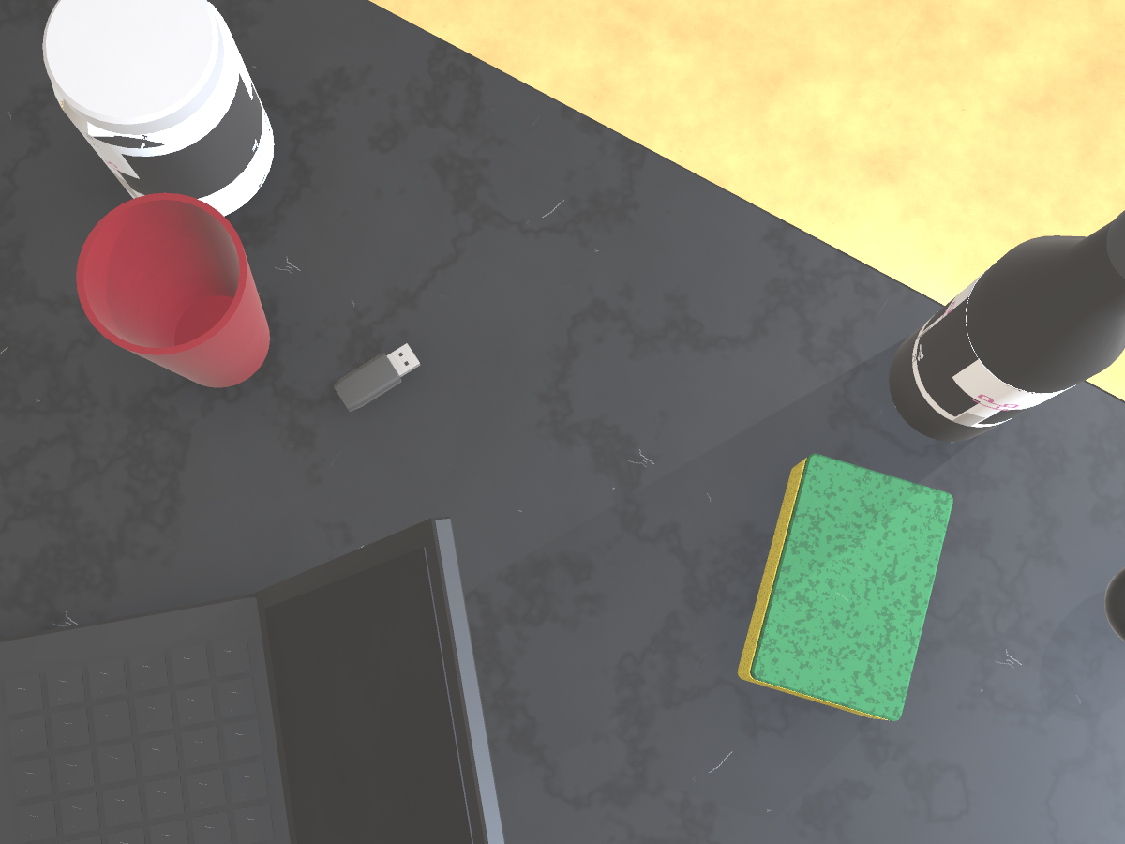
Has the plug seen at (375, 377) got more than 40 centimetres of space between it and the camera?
yep
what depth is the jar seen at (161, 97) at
~54.9 centimetres
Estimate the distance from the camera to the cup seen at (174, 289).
~62.8 centimetres
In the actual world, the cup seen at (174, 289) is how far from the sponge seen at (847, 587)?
~34.3 centimetres
